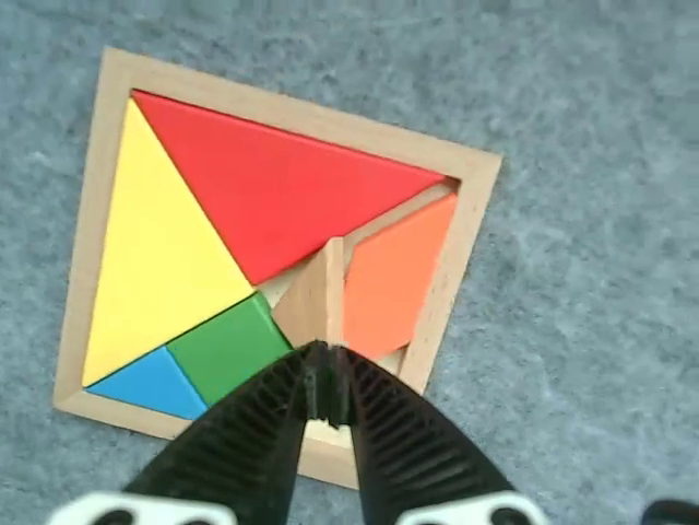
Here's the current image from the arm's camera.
Question: what is distance of the tan triangle at (x=318, y=301) to the camera
Answer in millimetres. Tell me briefly.
Answer: About 147 mm from the camera.

Question: How far does the square wooden tray at (x=307, y=119) lie from the point of view of this shot? Answer in millimetres. Tell me briefly.
Answer: Looks like 146 mm.

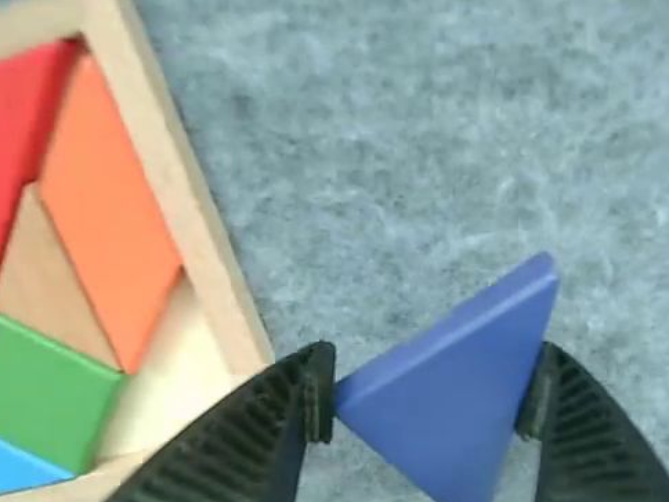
Question: what is distance of the dark blue triangle at (x=454, y=387) to the camera
Answer in millimetres. Tell me briefly.
Answer: About 115 mm from the camera.

Question: How far does the spot at (x=33, y=501) lie from the point of view of this shot? Answer in millimetres. Tell me briefly.
Answer: Looks like 182 mm.

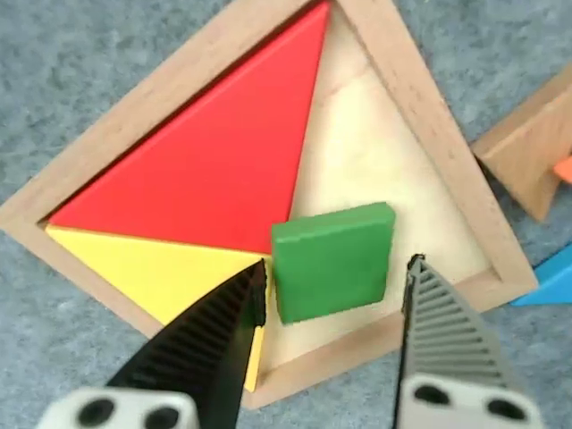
Question: what is distance of the red triangle at (x=223, y=152) to the camera
Answer in millimetres. Tell me briefly.
Answer: About 105 mm from the camera.

Question: How far does the green square at (x=332, y=261) lie from the point of view of this shot? Answer in millimetres. Tell me briefly.
Answer: Looks like 119 mm.

